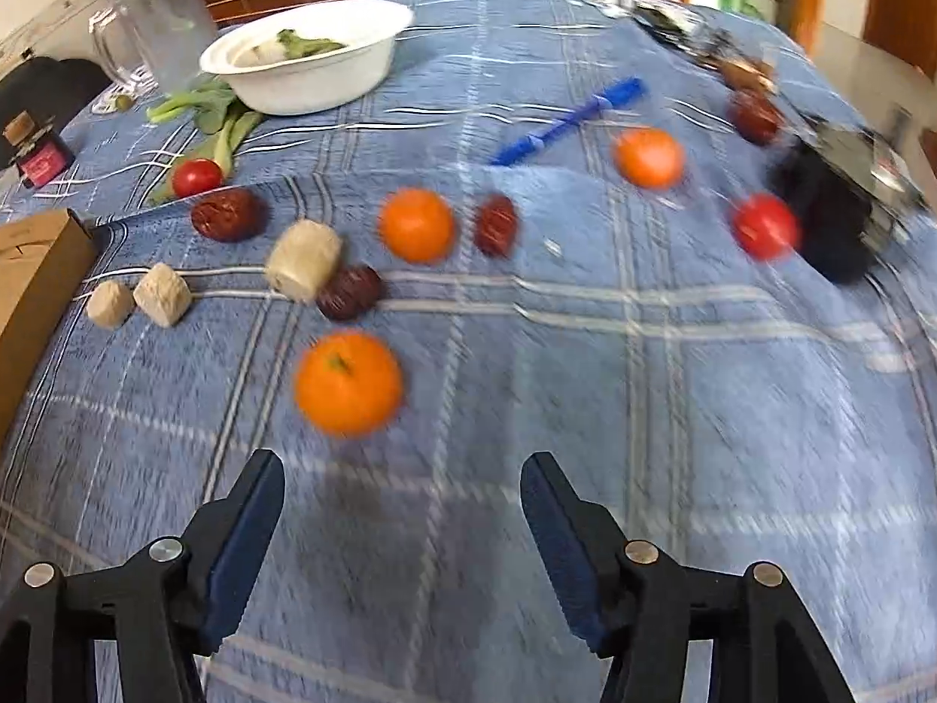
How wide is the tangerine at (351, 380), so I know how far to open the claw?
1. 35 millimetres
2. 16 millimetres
1
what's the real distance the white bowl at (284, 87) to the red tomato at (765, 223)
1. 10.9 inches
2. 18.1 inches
1
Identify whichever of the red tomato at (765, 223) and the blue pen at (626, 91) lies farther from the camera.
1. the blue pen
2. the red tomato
1
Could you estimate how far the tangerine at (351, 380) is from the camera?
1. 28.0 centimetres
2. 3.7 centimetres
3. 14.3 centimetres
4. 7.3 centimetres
3
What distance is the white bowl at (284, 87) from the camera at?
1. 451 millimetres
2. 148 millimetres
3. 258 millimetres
3
